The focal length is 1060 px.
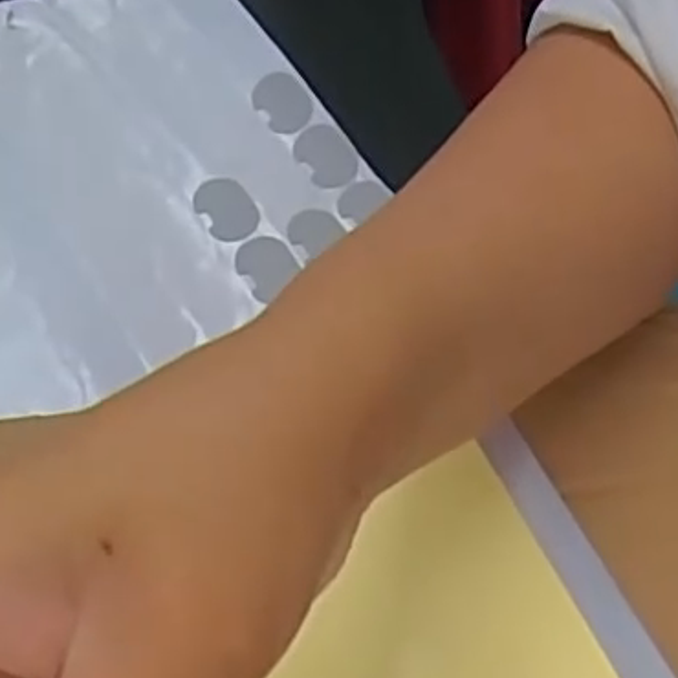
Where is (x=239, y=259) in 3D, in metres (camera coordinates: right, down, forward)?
(-0.036, -0.029, 0.384)

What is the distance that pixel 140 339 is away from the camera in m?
0.37

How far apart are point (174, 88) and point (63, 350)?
0.405 feet

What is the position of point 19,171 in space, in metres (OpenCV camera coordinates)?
(-0.122, -0.064, 0.396)

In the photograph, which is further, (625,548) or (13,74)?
(13,74)

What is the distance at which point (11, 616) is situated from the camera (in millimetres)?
171

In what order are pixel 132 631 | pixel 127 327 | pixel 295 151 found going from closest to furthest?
pixel 132 631
pixel 127 327
pixel 295 151

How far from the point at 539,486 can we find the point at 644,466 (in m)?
0.04

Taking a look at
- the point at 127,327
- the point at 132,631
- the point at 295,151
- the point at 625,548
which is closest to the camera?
the point at 132,631

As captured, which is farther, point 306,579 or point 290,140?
point 290,140

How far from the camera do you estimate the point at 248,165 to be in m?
0.41

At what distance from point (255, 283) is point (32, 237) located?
8.3cm

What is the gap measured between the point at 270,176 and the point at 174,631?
25.6cm

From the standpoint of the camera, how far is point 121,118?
412 mm

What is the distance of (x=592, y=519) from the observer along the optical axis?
33.1cm

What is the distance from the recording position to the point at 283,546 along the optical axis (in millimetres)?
184

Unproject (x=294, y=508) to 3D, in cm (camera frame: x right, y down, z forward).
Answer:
(-0.8, 2.9, 18.9)

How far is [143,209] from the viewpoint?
394 mm

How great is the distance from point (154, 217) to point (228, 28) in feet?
0.32

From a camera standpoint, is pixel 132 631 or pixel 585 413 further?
pixel 585 413

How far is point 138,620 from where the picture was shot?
0.555 ft

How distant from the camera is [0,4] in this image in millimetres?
440

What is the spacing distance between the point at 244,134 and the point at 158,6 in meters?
0.08
